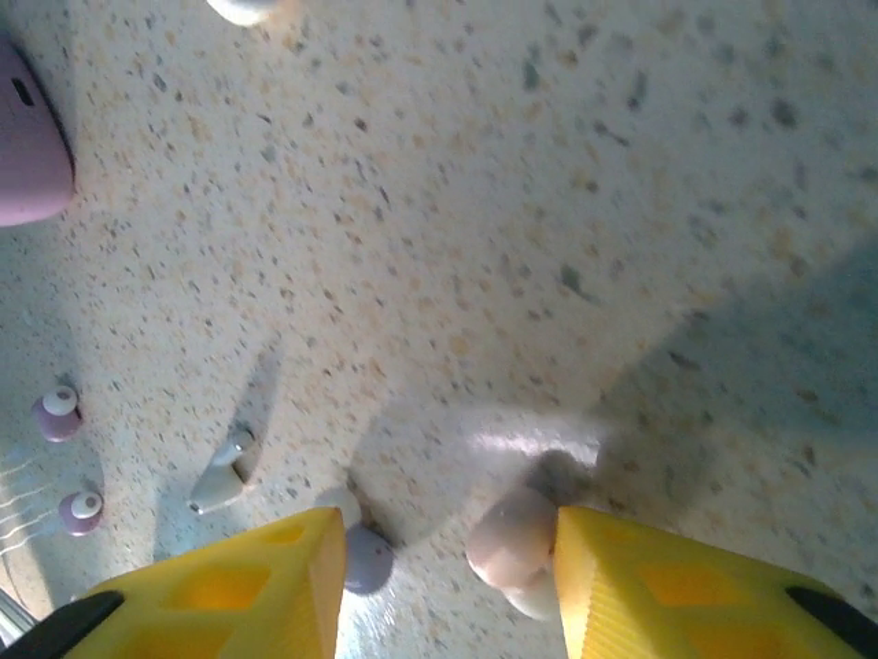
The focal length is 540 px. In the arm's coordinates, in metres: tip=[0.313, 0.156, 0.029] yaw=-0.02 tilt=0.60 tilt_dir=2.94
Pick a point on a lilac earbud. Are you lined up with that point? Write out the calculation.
Lilac earbud: at (56, 415)
Spot straight below the gripper: (495, 485)
Offset right in the image: about -0.209 m
Offset up in the image: about -0.044 m, ignoring height (the point only appears above the landing spot because of the viewpoint)
Image right, in the arm's axes = (cos(yaw), sin(yaw)) = (cos(-0.02), sin(-0.02)) = (1.000, -0.020)
Image up, in the arm's axes = (-sin(yaw), cos(yaw)) = (0.020, 1.000)
Move = offset right * image right + offset up * image up = -0.209 * (1.000, -0.020) + (-0.044) * (0.020, 1.000) = (-0.210, -0.040) m
Goal = tip + move = (0.313, 0.156) + (-0.210, -0.040) = (0.103, 0.116) m
Length of the move = sqrt((-0.210)^2 + (-0.040)^2) = 0.214 m
Lined up (within 0.02 m)? 0.214 >= 0.02, so no
